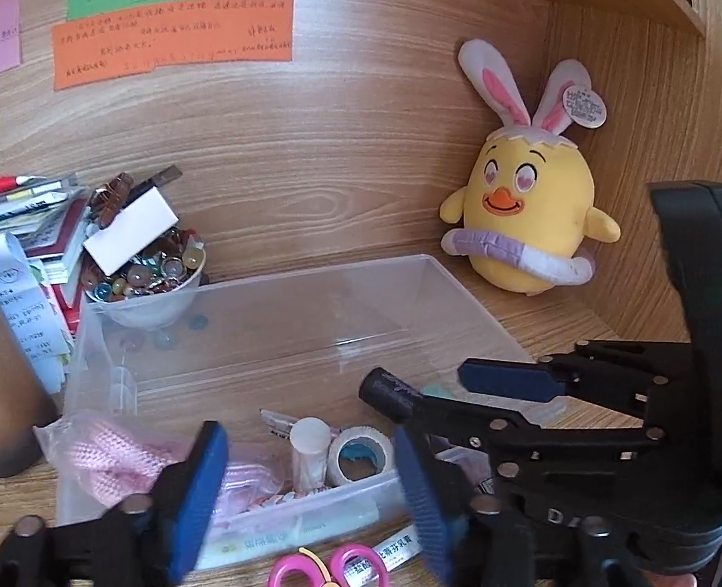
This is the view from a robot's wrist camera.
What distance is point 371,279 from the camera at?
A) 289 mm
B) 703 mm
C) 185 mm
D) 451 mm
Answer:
A
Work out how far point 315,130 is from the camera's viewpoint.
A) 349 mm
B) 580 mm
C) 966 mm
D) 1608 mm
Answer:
A
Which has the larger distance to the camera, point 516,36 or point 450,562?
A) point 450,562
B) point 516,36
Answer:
B
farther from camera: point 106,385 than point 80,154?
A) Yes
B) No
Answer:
B
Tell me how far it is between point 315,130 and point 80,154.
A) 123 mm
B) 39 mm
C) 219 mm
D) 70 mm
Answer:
C
